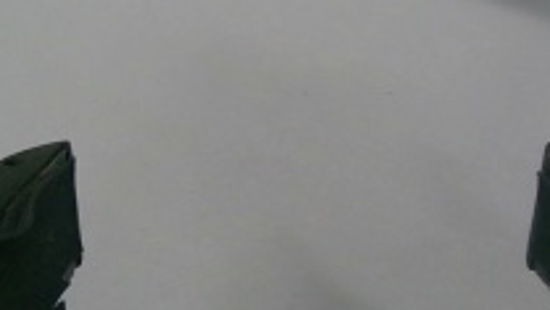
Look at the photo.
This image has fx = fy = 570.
Seen from the camera, of the point at [490, 166] and the point at [143, 282] the further one is the point at [490, 166].
Seen from the camera, of the point at [517, 303] and the point at [27, 90] the further one is the point at [27, 90].
The point at [385, 93] appears at a camera distance of 17.7 centimeters.
The estimated depth of the point at [75, 140] from the camera is 16.5 centimeters.
The distance separating the point at [477, 172] and the point at [490, 166] is roughly 0.5 centimeters.
Measured point to point, the point at [27, 90] and the point at [517, 303] are 15.1 centimeters apart.
Going straight from the point at [143, 282] to the point at [75, 140] covers 5.0 centimeters.
Judging by eye, the point at [477, 172] is 16.2 centimeters from the camera.
